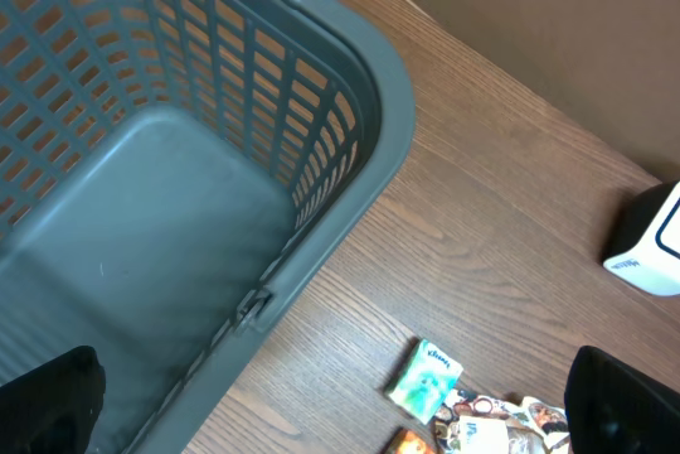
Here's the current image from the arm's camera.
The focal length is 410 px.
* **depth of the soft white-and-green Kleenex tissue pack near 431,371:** 448 millimeters
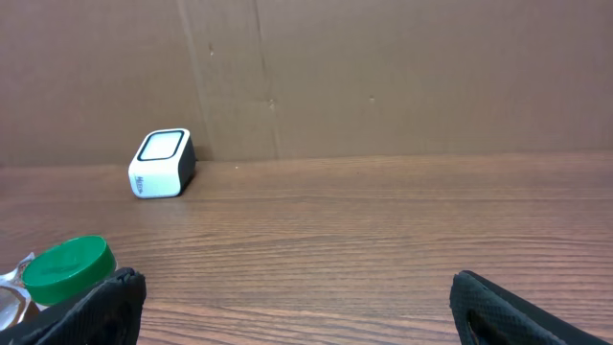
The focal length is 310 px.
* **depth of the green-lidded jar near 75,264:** 274 millimeters
